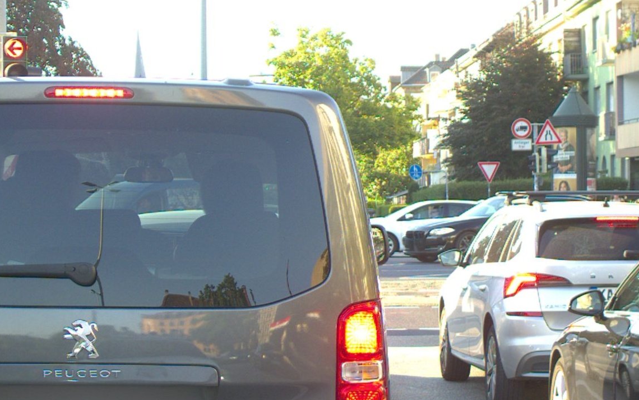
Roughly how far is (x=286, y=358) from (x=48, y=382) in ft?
2.24

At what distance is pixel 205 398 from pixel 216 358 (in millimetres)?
114

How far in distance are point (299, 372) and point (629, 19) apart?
74703 millimetres

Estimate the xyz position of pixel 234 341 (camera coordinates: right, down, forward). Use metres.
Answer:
(-0.24, 0.40, 5.46)

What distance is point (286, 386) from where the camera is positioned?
549 cm

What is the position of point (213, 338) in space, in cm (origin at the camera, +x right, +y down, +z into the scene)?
(-30, 39, 550)

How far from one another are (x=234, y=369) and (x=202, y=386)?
12cm

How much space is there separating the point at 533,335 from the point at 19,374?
8.16 meters

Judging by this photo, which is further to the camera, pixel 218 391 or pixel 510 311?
pixel 510 311

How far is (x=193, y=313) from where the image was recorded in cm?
550

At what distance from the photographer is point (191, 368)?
214 inches

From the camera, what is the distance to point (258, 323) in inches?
216

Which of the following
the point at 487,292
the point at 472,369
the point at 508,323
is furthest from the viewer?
the point at 472,369

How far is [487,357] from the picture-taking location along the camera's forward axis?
588 inches

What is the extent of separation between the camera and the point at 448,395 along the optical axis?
15536mm

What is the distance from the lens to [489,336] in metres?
14.8

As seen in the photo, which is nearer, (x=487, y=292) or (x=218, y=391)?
(x=218, y=391)

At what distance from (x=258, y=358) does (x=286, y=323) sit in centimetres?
13

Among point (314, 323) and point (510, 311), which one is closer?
point (314, 323)

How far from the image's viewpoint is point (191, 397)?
5.48 metres

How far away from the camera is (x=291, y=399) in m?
5.51

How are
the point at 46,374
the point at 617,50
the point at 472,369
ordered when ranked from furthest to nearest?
the point at 617,50, the point at 472,369, the point at 46,374

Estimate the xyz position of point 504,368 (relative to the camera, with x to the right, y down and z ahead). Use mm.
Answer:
(1351, 1221, 14062)
